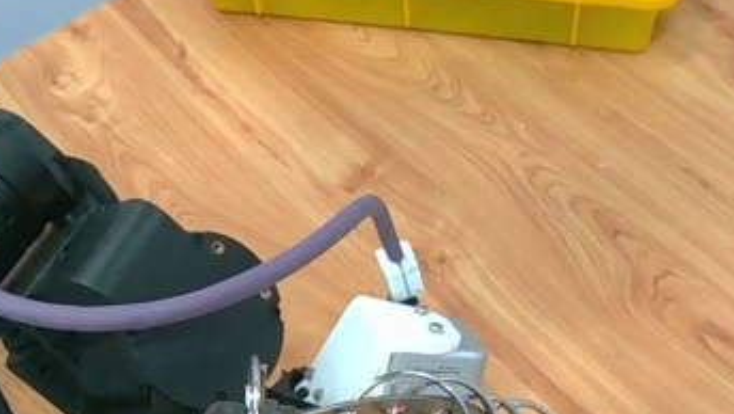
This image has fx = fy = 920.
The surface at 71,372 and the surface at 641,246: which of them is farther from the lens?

surface at 641,246

